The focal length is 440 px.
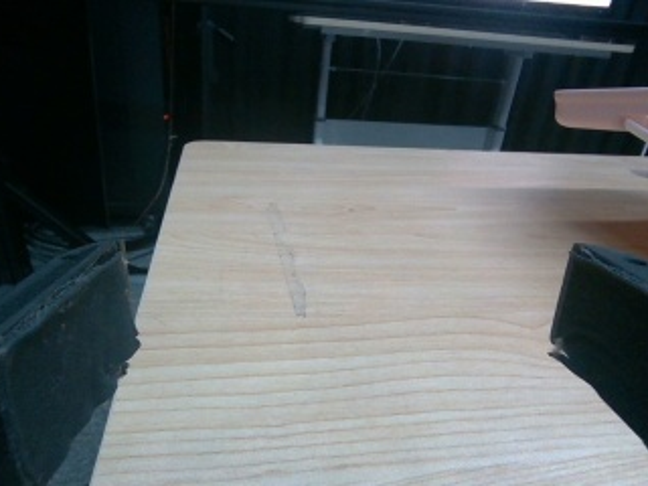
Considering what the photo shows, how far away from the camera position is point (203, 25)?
3.360 ft

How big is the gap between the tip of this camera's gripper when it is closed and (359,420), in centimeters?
9.8

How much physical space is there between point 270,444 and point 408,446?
0.055 metres

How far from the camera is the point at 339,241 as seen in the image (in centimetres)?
32.1

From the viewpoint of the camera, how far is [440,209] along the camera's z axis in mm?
395

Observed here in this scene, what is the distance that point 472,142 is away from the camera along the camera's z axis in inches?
56.54

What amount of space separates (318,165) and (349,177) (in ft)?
0.133

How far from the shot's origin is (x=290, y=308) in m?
0.245

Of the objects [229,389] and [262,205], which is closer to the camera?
[229,389]

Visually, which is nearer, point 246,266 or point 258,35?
point 246,266

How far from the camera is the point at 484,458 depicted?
6.88 inches

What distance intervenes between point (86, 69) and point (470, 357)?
1.306 metres

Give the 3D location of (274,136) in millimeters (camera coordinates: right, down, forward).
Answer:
(-160, -341, 1398)

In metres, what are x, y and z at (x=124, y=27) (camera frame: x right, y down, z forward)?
(-0.537, -0.581, 1.142)

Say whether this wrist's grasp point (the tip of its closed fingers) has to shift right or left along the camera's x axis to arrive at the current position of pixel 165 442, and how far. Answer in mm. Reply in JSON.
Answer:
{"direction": "left", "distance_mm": 64}

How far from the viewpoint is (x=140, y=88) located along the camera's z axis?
1.224 m

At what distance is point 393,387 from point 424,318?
0.060 m

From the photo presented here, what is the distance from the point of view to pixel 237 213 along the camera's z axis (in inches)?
13.42

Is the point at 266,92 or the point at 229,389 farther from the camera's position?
the point at 266,92

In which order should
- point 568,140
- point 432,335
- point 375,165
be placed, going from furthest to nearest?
point 568,140
point 375,165
point 432,335

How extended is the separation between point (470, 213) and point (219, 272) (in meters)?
0.234

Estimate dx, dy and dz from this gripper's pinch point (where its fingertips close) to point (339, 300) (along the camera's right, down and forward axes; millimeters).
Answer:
(4, 27, 145)

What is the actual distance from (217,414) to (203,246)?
5.53 inches

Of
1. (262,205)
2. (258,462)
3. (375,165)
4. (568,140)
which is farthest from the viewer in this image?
(568,140)

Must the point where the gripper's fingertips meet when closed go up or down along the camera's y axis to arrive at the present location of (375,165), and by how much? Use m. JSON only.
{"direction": "up", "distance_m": 0.092}

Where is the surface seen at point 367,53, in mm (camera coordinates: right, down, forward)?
(132, -580, 1347)

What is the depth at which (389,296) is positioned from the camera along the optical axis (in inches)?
10.49
